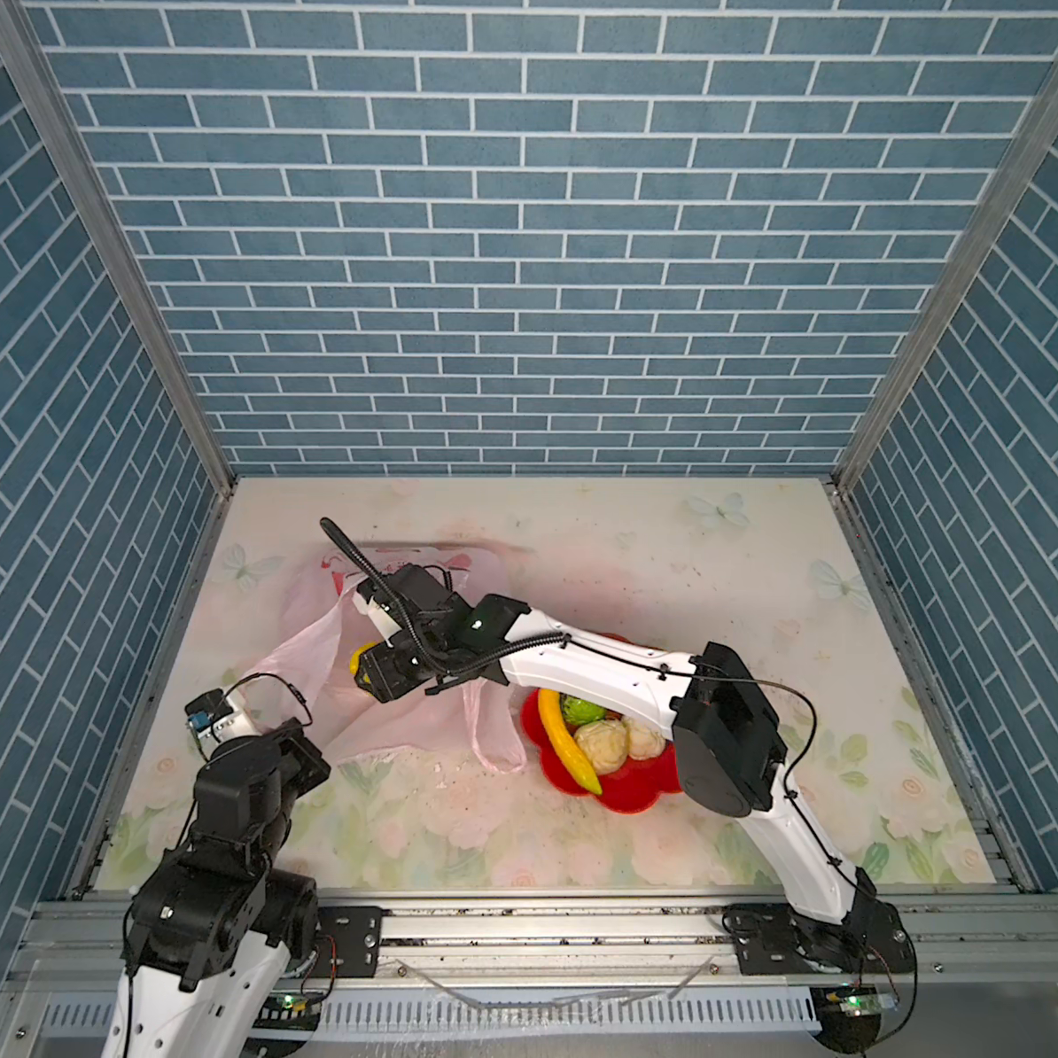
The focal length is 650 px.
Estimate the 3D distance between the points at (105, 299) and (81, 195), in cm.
13.5
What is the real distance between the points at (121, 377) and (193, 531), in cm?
31.2
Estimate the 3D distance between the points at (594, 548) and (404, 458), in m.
0.40
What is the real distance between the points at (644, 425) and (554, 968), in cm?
84.1
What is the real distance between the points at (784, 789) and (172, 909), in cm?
51.8
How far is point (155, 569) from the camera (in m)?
1.04
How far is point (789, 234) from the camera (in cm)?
91.6
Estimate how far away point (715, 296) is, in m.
0.99
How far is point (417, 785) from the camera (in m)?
0.87
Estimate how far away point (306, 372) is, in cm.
109.0
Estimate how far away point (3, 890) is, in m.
0.72
